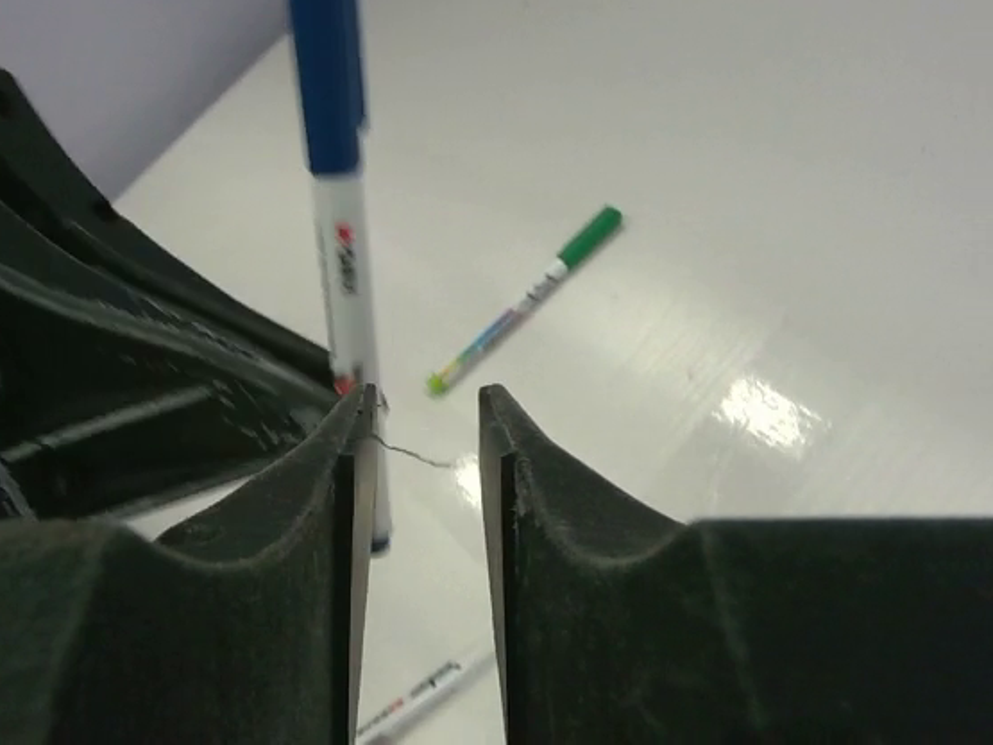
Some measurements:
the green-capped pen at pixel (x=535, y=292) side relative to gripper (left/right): right
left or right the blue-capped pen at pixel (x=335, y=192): left
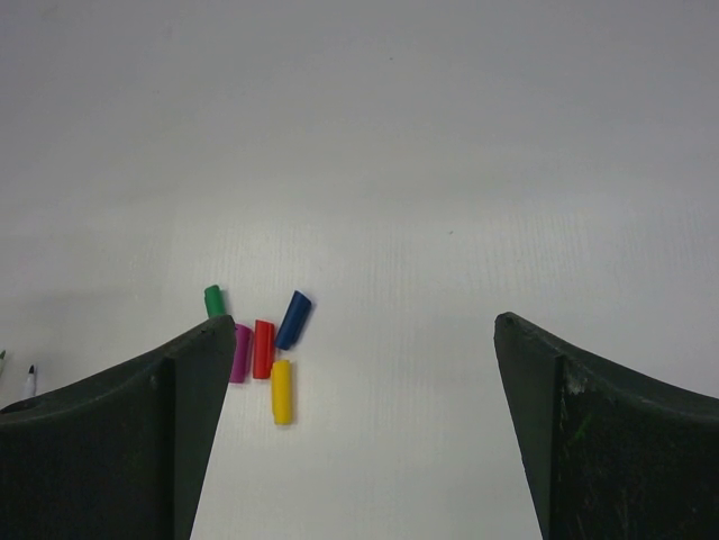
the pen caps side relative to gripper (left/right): left
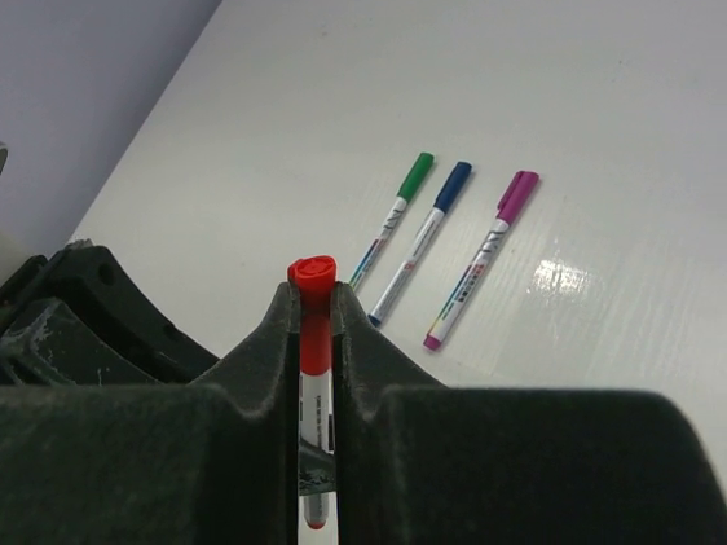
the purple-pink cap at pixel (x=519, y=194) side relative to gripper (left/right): right
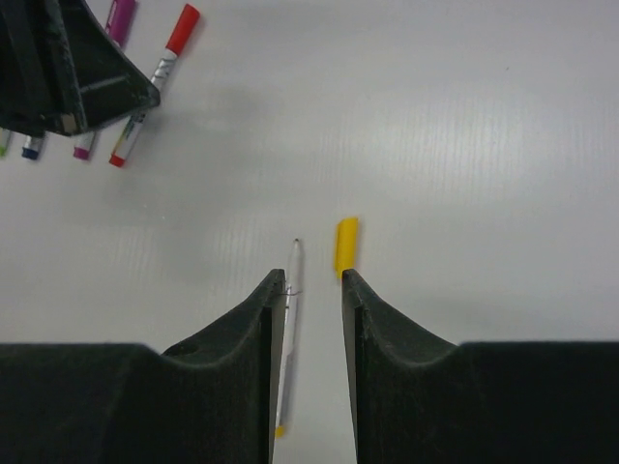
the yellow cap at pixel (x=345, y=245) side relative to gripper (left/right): right
